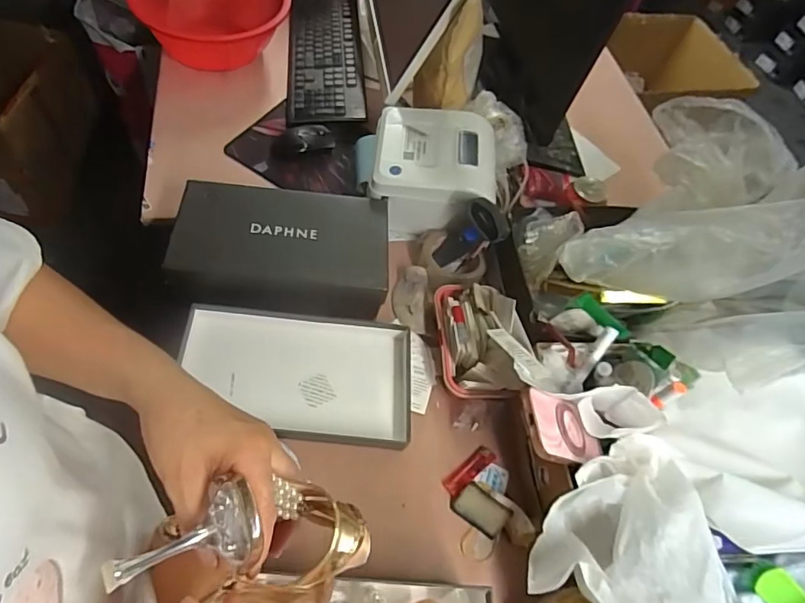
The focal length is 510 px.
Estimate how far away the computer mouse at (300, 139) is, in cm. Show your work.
Endpoints: (273, 145), (334, 135)
Physical size ≈ 11.0 cm
Size in pixels = √((334 - 273)² + (145 - 135)²) = 62 px
Distance = focal length × physical size / size in pixels = 510 × 11.0 / 62 = 90.5 cm
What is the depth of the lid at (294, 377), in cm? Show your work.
Endpoints: (179, 360), (409, 385)
Physical size ≈ 30.9 cm
Size in pixels = √((409 - 179)² + (385 - 360)²) = 231 px
Distance = focal length × physical size / size in pixels = 510 × 30.9 / 231 = 68.2 cm
